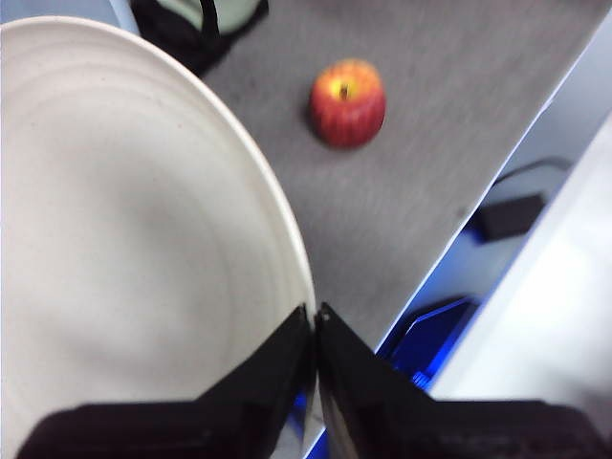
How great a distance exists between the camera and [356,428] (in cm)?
7.4

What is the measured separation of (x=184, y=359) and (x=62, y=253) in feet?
0.223

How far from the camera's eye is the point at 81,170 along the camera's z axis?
0.172 metres

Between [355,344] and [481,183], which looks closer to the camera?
[355,344]

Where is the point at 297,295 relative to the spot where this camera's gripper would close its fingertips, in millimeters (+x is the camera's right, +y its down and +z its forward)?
(-5, -5, 11)

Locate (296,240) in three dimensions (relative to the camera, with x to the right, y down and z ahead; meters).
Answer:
(-0.005, 0.003, 0.125)

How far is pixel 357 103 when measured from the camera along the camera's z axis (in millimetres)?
396

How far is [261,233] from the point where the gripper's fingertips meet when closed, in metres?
0.036

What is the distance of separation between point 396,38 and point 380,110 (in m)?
0.124

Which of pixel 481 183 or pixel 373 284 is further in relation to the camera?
pixel 481 183

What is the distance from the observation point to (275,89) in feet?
1.524

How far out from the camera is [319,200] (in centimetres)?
40.8

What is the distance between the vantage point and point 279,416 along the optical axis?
0.081m

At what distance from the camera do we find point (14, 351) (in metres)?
0.186

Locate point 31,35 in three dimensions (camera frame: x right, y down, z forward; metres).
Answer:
(-0.092, -0.064, 0.142)

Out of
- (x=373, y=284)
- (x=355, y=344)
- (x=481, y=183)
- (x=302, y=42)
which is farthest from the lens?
(x=302, y=42)

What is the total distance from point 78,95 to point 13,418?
13.6cm

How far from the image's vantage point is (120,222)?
0.175 metres

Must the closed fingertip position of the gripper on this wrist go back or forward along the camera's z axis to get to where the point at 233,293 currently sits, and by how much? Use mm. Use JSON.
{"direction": "forward", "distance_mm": 32}

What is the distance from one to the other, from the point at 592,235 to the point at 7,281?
0.425 m

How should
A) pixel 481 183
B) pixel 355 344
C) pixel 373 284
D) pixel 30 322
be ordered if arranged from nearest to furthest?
pixel 355 344
pixel 30 322
pixel 373 284
pixel 481 183

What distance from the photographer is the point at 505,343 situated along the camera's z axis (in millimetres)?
352

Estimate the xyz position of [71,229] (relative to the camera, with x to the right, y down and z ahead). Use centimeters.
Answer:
(-10.0, 0.0, 18.0)

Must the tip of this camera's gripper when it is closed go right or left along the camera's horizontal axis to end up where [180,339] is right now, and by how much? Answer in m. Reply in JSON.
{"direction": "left", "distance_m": 0.055}

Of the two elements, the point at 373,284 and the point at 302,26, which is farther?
the point at 302,26

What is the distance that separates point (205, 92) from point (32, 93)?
78 millimetres

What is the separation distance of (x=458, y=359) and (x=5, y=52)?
1.135ft
